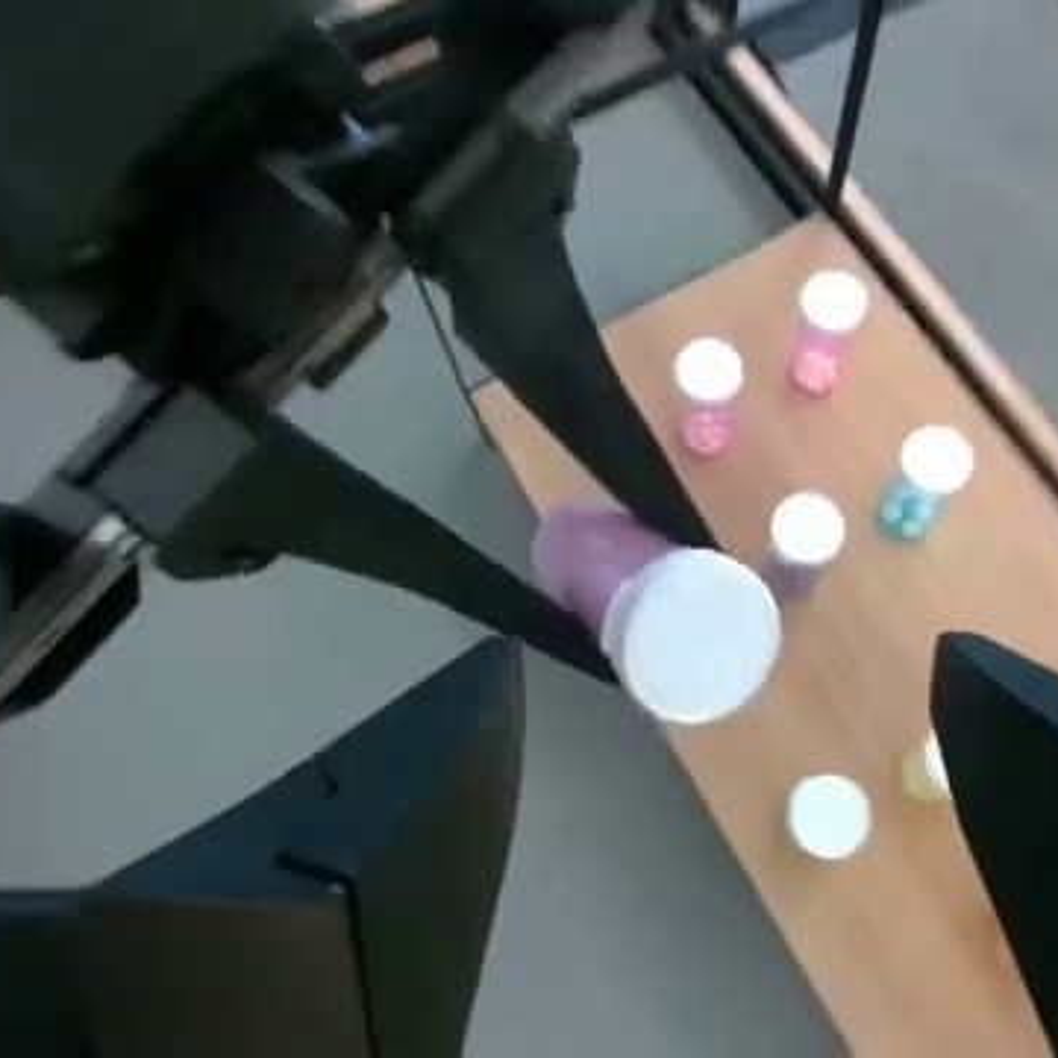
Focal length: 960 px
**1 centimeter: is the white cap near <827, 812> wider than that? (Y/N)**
Y

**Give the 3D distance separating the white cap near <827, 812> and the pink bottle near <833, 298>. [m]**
0.197 meters

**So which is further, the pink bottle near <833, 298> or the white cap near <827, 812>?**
The pink bottle

